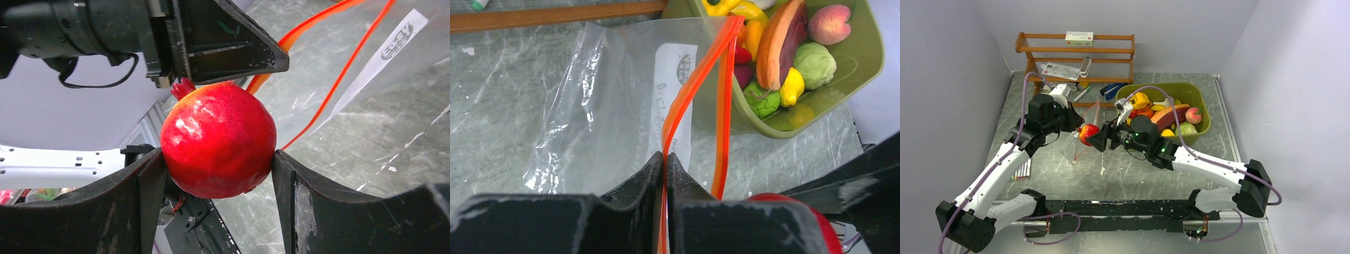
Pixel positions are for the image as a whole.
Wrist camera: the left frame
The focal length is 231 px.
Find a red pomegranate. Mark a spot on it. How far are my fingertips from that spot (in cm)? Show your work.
Where the fingertips would meet: at (220, 154), depth ≈ 14.9 cm
Red pomegranate: at (212, 127), depth ≈ 11.8 cm
Forward = object depth - fingertip depth = 11.8 - 14.9 = -3.1 cm
Right of the fingertips ≈ -0.3 cm
Down from the fingertips ≈ -1.8 cm
Straight-line distance = √(forward² + right² + down²) = √((-3.1)² + (-0.3)² + (-1.8)²) = 3.6 cm
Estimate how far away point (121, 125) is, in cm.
67.7
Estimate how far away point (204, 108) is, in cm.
12.2
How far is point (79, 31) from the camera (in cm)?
15.4
